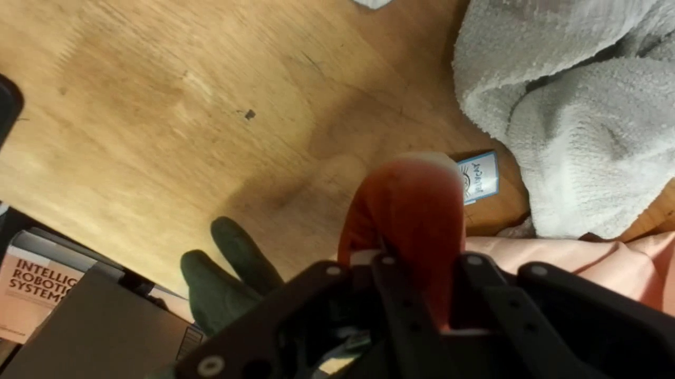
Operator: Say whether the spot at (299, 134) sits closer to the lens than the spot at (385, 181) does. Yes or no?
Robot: no
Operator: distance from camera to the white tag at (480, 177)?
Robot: It's 24.9 cm away.
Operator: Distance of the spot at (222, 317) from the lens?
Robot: It's roughly 18.4 cm from the lens.
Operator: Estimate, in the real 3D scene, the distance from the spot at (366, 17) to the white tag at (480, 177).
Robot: Approximately 12.2 cm.
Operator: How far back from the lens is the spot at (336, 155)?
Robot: Estimated at 23.9 cm.
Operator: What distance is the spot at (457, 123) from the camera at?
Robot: I'd estimate 23.4 cm.
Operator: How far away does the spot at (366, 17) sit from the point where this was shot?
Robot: It's about 20.2 cm away.
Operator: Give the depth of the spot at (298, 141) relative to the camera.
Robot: About 23.4 cm from the camera.
